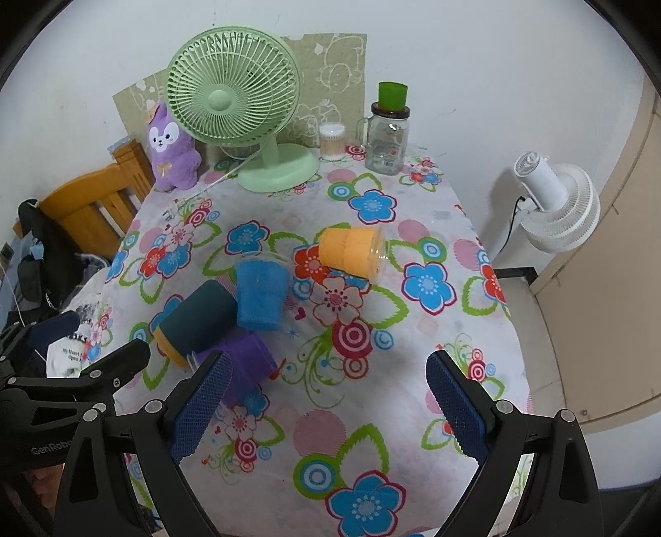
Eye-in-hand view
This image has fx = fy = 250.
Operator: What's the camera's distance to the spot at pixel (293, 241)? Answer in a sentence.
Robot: The z-distance from the camera to the spot at pixel (293, 241) is 15.3 inches.
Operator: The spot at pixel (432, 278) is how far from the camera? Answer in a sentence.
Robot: From where the picture was taken, the spot at pixel (432, 278) is about 13.5 inches away.
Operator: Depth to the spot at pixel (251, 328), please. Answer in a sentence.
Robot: The spot at pixel (251, 328) appears at a camera distance of 11.3 inches.
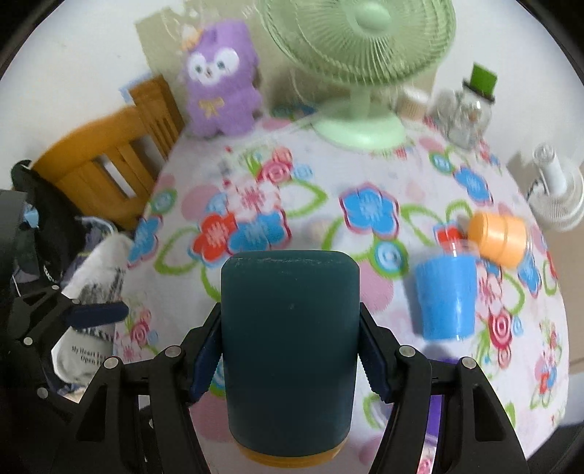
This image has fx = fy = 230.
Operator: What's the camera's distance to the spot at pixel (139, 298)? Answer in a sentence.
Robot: The z-distance from the camera to the spot at pixel (139, 298) is 8.9 inches.
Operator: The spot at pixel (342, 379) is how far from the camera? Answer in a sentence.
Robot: From where the picture was taken, the spot at pixel (342, 379) is about 3.1 inches away.
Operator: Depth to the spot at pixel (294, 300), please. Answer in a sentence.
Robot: The spot at pixel (294, 300) appears at a camera distance of 2.9 inches.
